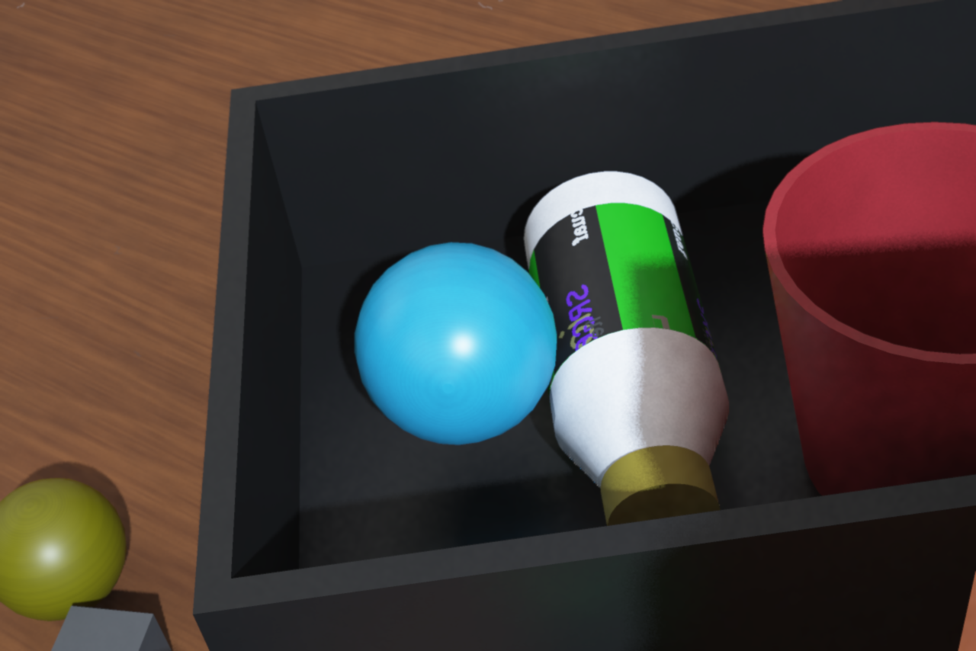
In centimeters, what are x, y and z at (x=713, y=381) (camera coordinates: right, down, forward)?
(6.2, 1.5, 39.0)

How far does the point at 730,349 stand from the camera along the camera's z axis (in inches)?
17.69

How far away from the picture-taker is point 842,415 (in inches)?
14.17

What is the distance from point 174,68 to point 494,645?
355 millimetres

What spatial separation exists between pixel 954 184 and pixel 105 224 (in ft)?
1.010

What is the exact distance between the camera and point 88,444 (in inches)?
17.95

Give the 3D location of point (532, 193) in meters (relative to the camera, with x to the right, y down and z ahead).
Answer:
(0.015, -0.045, 0.486)

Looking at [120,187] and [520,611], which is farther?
[120,187]

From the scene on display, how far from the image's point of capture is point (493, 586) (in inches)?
12.43

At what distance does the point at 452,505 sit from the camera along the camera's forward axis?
418mm

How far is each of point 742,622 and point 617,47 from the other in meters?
0.195

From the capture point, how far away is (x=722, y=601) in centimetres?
32.8

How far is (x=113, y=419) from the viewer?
462 mm

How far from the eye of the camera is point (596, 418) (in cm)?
38.4

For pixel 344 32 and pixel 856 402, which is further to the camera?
pixel 344 32

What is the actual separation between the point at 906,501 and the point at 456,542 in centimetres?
14.1

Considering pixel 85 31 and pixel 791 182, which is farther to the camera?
pixel 85 31
